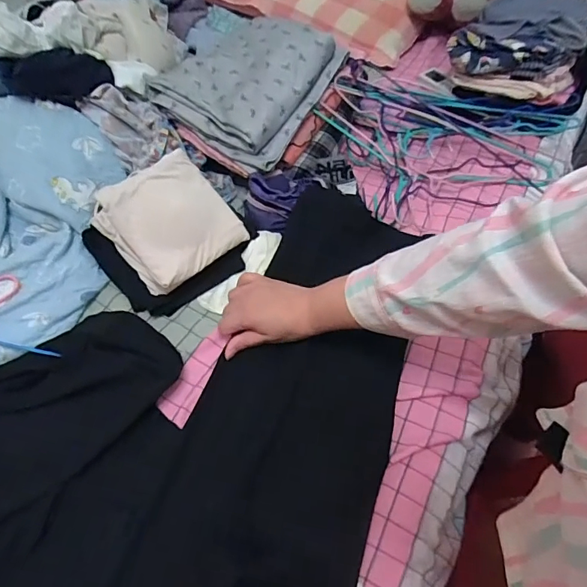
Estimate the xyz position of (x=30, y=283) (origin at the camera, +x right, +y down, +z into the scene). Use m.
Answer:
(-0.350, -0.013, 0.578)

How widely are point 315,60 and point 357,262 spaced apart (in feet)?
1.101

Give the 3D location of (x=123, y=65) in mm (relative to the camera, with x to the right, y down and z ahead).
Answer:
(-270, -362, 687)

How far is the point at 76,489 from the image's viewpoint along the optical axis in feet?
1.484

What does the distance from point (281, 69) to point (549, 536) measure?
68.3cm

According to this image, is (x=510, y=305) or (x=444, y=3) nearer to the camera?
(x=510, y=305)

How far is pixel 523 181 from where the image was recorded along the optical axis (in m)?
0.738

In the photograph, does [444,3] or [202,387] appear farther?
[444,3]

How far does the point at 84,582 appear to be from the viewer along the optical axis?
0.403m

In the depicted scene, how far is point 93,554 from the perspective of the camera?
419 millimetres

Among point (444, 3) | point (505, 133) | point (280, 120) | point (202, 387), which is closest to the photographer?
point (202, 387)

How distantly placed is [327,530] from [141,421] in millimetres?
237

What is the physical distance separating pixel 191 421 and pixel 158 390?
53mm

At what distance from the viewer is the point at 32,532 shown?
0.423 m

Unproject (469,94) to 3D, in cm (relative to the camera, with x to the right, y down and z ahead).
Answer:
(32.3, -36.5, 80.7)

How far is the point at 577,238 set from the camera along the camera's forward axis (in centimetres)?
30.3

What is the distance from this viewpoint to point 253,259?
25.52 inches

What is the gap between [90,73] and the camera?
0.666 m

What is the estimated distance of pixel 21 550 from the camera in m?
0.412

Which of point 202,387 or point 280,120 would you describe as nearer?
point 202,387

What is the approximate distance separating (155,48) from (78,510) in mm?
691

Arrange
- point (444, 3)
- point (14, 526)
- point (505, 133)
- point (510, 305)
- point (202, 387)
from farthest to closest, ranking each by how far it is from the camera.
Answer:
point (444, 3) → point (505, 133) → point (202, 387) → point (14, 526) → point (510, 305)

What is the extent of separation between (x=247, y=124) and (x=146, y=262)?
264mm
